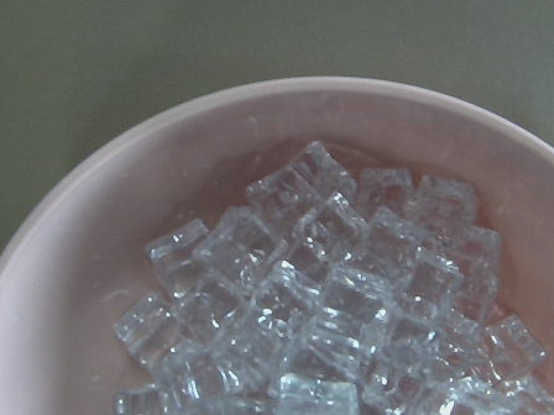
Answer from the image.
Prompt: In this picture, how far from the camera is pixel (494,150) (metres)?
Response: It's 0.157 m away.

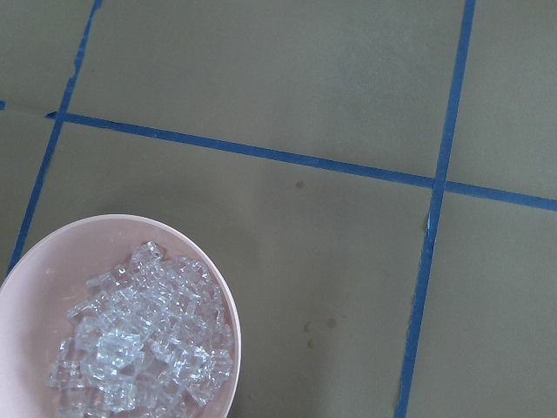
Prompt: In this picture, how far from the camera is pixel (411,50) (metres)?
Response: It's 0.410 m away.

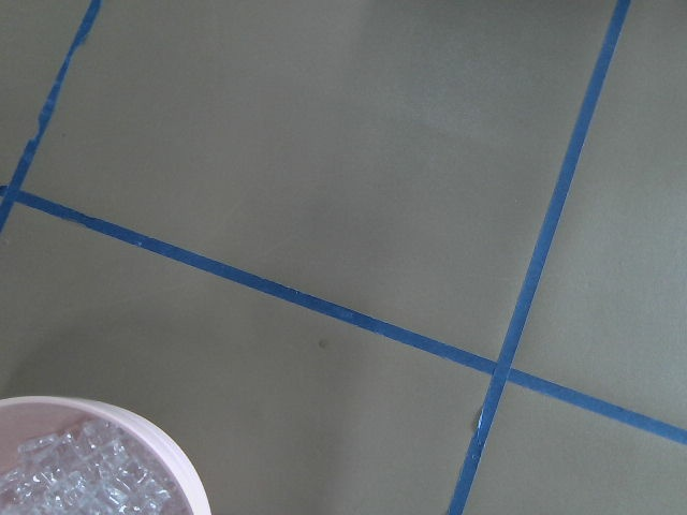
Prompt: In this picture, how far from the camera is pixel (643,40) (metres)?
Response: It's 0.390 m away.

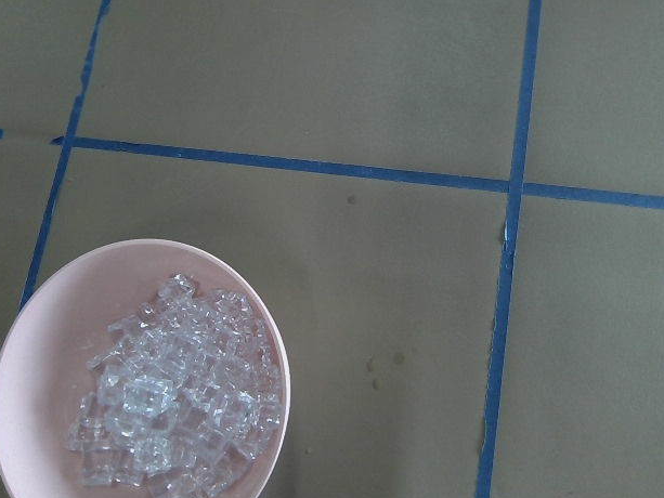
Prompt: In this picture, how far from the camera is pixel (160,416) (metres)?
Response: It's 0.360 m away.

